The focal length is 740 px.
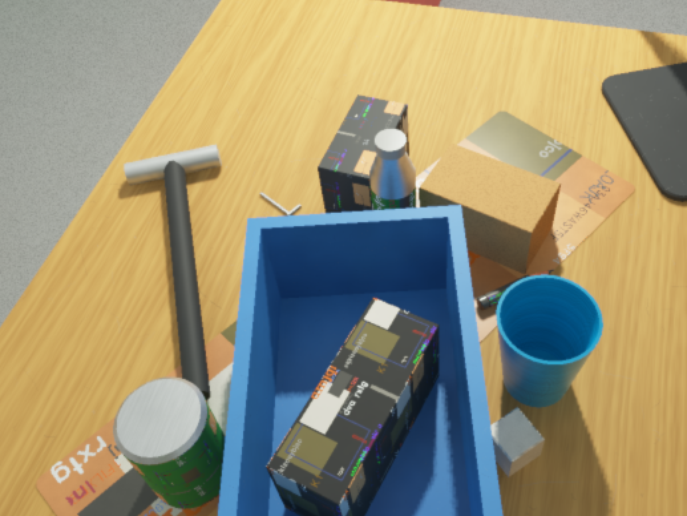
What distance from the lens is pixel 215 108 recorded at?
0.981 metres

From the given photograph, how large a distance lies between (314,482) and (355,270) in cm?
24.0

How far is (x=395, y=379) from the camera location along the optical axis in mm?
609

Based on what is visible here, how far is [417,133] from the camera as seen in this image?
918mm

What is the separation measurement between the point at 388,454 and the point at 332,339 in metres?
0.148

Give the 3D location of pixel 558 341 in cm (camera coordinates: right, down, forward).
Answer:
(20.4, 7.9, 69.4)

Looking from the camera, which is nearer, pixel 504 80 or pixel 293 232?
pixel 293 232

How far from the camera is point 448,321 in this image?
2.451 feet

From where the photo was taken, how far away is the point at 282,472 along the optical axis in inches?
22.52

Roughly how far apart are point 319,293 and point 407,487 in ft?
0.726

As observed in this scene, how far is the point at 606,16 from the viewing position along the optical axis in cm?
239.0

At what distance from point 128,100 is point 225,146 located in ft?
5.062

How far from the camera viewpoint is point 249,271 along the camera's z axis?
662 millimetres

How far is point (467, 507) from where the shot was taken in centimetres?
63.5

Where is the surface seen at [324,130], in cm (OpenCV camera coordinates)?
(-2.3, -16.1, 93.6)
